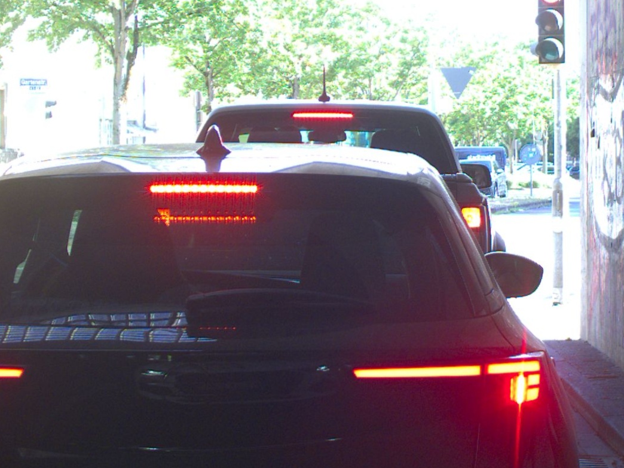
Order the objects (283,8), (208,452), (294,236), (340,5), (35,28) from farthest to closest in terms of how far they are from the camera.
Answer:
1. (340,5)
2. (283,8)
3. (35,28)
4. (294,236)
5. (208,452)

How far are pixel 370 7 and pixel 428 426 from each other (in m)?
73.8

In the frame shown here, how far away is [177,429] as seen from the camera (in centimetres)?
431

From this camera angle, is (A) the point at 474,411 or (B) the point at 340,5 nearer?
(A) the point at 474,411

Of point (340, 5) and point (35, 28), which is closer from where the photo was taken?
point (35, 28)

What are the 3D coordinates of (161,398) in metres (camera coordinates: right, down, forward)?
(-0.31, 0.34, 4.28)

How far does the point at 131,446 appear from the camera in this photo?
4307mm

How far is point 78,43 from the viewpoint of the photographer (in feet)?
204

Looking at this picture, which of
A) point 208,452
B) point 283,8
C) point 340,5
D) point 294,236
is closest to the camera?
point 208,452

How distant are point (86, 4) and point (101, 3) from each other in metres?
0.58

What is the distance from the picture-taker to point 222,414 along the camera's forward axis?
4.32 metres

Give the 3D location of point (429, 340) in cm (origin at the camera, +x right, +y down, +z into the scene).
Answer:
(25, 23, 440)

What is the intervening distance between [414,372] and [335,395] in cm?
17

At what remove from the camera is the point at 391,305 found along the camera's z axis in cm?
460

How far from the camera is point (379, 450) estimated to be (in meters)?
4.38

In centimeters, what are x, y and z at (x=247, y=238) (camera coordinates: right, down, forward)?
(-15, 1, 479)

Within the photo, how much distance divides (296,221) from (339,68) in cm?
7467

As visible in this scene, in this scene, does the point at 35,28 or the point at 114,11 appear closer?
the point at 35,28

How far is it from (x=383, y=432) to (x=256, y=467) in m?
0.28

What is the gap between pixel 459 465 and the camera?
4380 mm

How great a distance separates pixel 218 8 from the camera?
61.0 metres

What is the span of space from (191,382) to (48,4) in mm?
53854

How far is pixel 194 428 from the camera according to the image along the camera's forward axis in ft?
14.0
